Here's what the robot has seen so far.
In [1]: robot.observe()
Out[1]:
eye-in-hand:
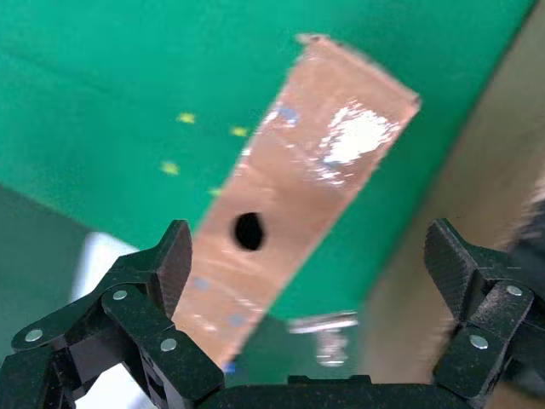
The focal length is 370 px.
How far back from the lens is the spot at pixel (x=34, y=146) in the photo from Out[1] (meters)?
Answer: 0.523 meters
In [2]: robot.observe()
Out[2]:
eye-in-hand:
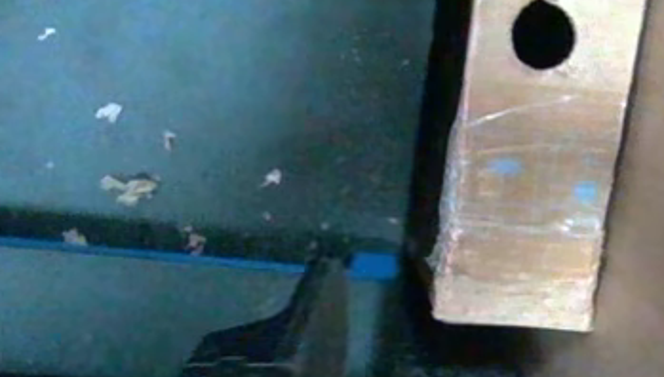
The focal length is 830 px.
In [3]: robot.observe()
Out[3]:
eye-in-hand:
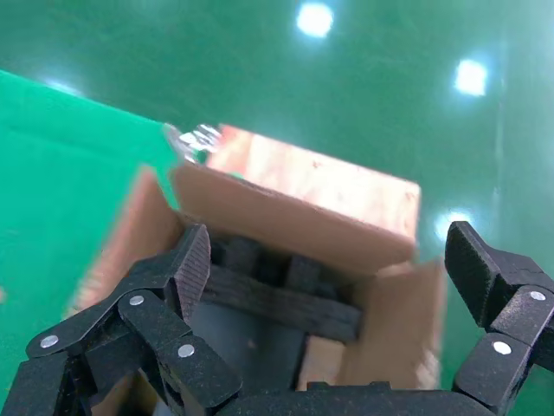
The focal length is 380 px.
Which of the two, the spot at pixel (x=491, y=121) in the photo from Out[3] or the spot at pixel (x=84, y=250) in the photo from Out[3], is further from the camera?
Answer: the spot at pixel (x=491, y=121) in the photo from Out[3]
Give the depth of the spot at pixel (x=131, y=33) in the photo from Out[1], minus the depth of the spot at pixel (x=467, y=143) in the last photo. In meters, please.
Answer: -0.190 meters
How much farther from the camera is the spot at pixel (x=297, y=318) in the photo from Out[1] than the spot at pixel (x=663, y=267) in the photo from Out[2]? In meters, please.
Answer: 0.315 meters
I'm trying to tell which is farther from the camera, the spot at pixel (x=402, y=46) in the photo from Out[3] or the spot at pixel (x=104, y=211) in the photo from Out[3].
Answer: the spot at pixel (x=402, y=46) in the photo from Out[3]
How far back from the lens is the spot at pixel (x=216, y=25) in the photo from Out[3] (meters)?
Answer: 0.613 meters
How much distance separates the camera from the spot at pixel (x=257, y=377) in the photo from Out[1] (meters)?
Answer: 0.561 meters
